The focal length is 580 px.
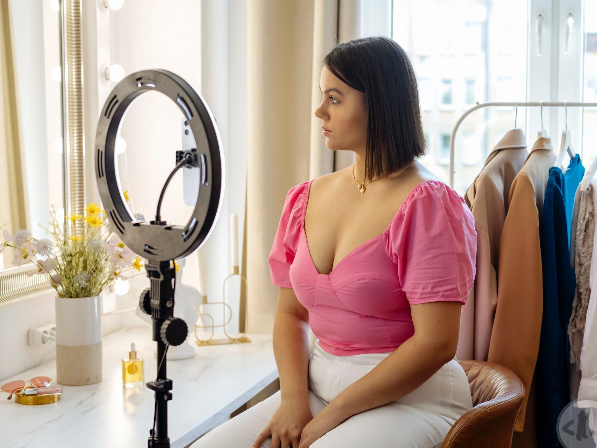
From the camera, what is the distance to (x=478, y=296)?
4.85ft

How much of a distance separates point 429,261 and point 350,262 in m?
0.16

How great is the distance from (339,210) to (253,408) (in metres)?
0.45

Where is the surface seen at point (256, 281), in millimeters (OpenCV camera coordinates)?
(-141, 192, 1939)

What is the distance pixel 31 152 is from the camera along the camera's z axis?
1.59 metres

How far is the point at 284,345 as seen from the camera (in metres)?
1.27

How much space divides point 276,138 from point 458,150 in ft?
2.19

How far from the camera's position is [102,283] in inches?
59.2

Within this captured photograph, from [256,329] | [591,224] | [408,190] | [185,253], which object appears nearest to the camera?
[185,253]

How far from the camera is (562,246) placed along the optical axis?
4.85ft

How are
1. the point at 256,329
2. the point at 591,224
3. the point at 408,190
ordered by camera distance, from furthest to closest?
the point at 256,329 → the point at 591,224 → the point at 408,190

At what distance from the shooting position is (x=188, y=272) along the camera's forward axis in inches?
83.2

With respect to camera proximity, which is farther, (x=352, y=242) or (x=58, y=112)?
(x=58, y=112)

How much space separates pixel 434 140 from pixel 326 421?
1306mm

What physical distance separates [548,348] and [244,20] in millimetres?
1479

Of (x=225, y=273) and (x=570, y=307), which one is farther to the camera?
(x=225, y=273)

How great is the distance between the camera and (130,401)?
1.35m

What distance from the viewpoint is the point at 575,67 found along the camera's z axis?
193cm

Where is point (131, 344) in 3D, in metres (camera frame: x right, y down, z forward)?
(-0.46, 0.33, 1.58)

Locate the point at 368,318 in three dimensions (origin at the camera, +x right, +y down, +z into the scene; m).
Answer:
(0.14, 0.19, 1.12)

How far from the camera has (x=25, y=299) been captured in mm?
1572

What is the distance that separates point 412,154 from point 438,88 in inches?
38.6

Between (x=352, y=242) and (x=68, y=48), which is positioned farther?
(x=68, y=48)
